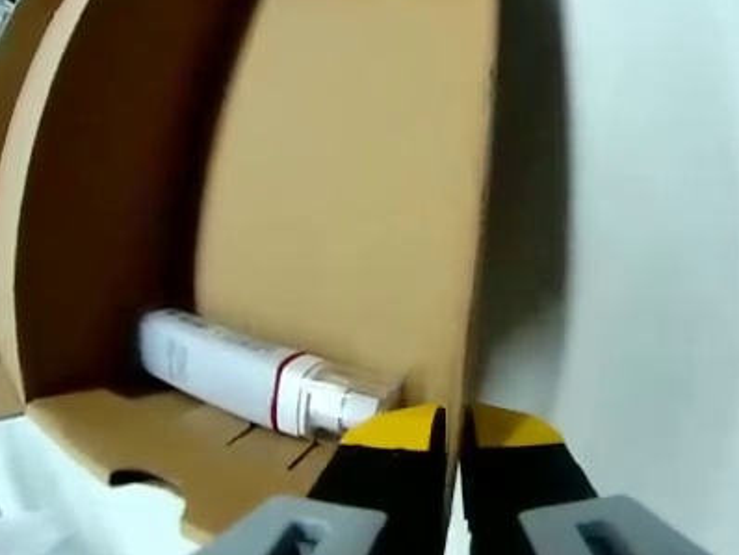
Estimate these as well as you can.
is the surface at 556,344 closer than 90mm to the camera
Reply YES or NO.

NO.

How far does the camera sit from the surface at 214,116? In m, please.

0.174m.

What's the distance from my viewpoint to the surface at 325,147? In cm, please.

15.5cm.

